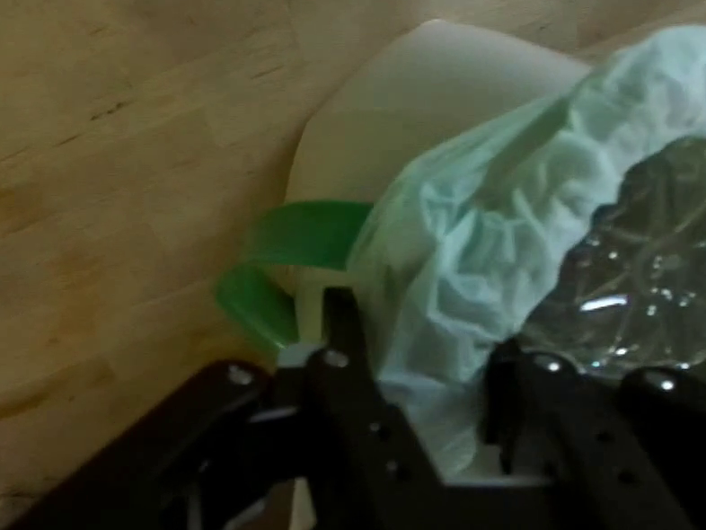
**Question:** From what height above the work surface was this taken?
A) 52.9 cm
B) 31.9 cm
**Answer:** B)

